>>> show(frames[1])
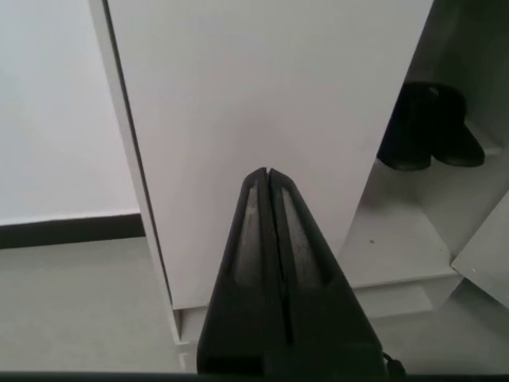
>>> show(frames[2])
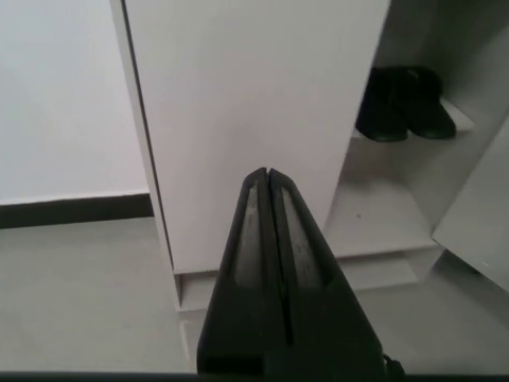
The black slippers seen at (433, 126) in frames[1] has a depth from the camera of 53.6 cm.
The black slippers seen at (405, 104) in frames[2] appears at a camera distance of 59.4 cm.
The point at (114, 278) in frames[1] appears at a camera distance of 74.4 cm.
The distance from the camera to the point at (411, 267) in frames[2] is 80.3 cm.
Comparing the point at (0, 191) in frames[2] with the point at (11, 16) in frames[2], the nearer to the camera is the point at (11, 16) in frames[2].
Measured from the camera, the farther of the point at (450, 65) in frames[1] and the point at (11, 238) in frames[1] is the point at (11, 238) in frames[1].
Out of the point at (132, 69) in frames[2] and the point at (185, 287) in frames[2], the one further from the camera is the point at (185, 287) in frames[2].
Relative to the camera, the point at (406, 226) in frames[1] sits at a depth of 70.1 cm.
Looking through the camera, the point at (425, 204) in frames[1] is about 72.4 cm away.
